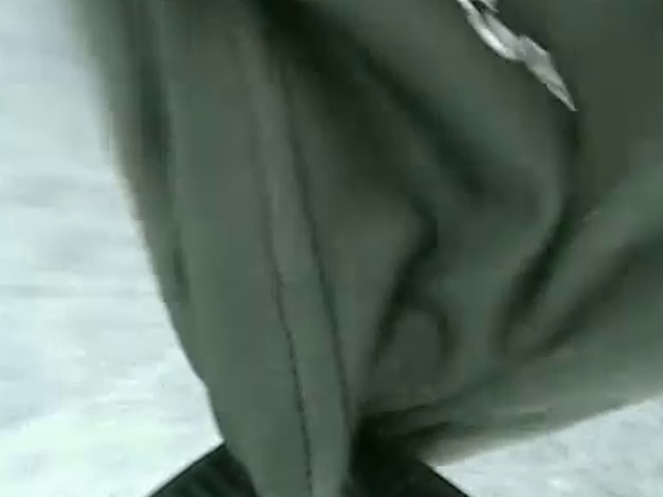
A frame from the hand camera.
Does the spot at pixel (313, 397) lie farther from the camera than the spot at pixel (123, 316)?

No

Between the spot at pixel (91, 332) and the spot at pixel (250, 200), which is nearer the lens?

spot at pixel (250, 200)

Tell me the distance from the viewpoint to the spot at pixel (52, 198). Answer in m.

0.145

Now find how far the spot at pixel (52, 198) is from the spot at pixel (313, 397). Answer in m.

0.061

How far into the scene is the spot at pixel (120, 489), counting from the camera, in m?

0.174

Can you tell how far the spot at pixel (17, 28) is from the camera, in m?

0.131

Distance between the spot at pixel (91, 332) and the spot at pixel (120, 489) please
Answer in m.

0.041

